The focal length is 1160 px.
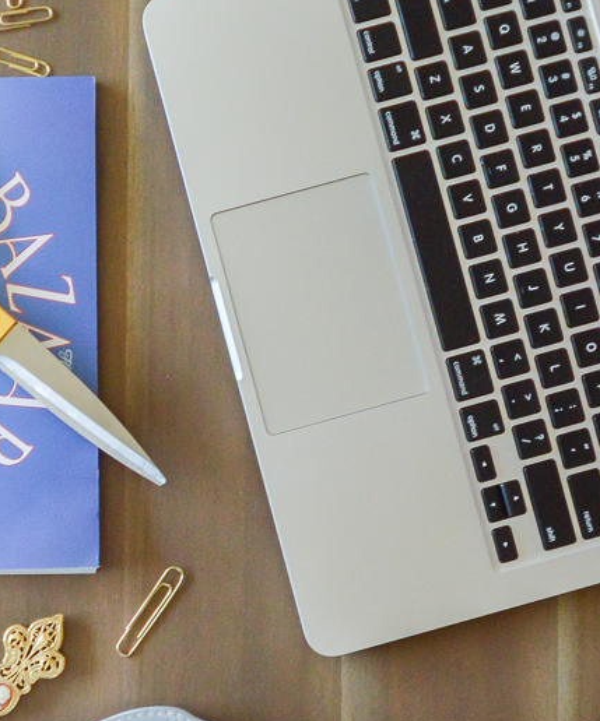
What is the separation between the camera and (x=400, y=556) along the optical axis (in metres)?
0.68

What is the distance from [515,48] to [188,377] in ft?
0.89

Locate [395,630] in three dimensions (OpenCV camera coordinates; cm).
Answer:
(5, 15, 68)

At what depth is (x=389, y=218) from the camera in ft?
2.24

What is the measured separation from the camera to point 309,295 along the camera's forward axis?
68 cm

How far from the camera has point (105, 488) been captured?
690mm

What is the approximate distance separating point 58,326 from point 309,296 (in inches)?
5.9

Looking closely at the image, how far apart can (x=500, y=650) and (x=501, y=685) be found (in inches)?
0.8

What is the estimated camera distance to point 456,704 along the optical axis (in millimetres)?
717

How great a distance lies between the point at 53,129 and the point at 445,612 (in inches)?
14.3

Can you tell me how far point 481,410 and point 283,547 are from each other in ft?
0.45

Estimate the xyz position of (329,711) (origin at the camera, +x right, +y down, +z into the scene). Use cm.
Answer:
(2, 21, 71)

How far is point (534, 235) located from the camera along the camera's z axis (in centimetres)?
69

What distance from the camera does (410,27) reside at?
0.68 m

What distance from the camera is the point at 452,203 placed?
2.24 feet

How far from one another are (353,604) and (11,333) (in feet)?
0.81

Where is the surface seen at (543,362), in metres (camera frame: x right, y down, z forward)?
(0.14, 0.00, 0.69)

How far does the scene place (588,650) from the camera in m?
0.73
